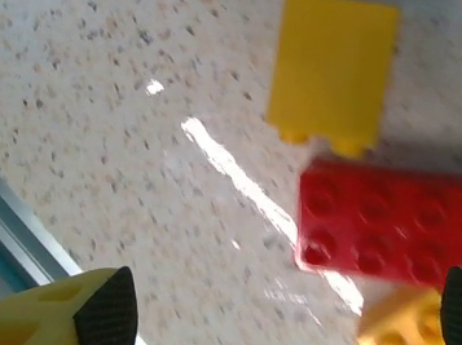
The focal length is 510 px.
You point straight at the yellow brick seen at (331, 67) after moving 0.012 meters to the right and 0.020 meters up.
From the end effector fingertips to the long red brick seen at (403, 222) it is 0.065 meters.
